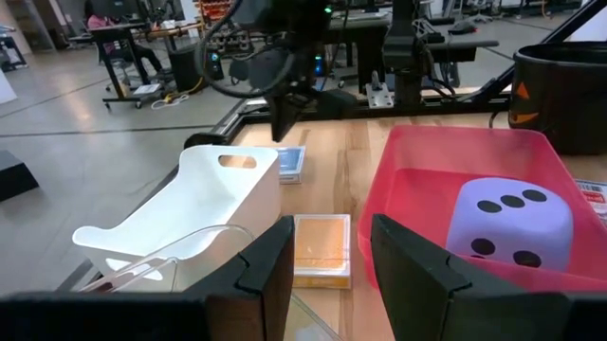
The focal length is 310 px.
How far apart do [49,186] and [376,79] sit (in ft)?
8.685

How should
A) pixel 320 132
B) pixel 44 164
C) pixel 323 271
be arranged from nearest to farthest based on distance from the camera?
pixel 323 271
pixel 320 132
pixel 44 164

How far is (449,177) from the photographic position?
43.6cm

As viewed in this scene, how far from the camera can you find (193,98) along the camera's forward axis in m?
3.935

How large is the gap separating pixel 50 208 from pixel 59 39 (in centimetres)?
494.6

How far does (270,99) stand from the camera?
16.98 inches

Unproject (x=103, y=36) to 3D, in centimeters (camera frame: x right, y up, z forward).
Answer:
(-226.1, 153.0, 339.5)

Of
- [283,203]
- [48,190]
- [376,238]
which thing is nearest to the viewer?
[376,238]

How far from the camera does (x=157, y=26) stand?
439.4 cm

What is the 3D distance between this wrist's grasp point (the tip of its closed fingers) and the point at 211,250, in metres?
0.159

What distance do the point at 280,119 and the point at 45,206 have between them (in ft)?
7.828

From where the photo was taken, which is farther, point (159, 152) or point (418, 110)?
point (159, 152)

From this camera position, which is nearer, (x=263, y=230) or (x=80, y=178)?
(x=263, y=230)

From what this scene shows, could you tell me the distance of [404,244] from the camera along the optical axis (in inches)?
3.16

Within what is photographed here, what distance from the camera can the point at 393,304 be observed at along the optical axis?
0.279ft

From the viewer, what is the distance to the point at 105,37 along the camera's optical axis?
3.408 metres

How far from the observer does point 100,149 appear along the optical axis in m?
2.842

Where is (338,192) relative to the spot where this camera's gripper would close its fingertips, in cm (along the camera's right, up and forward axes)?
(3.5, -0.8, 32.5)

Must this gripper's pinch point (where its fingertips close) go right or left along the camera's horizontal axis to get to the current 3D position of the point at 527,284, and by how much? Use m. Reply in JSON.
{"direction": "right", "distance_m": 0.143}

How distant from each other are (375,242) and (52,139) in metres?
4.076

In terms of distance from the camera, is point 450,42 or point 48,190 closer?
point 450,42

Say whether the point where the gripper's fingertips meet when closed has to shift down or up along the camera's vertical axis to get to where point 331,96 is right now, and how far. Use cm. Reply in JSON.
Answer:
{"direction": "up", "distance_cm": 11.7}

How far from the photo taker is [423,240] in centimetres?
8.4

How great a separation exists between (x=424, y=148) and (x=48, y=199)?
2627 millimetres

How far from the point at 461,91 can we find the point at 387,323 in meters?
0.608

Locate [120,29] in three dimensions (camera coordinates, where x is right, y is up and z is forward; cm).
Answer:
(-208.4, 161.5, 342.0)

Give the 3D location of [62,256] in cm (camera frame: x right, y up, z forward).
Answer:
(-129.1, -43.9, 160.8)
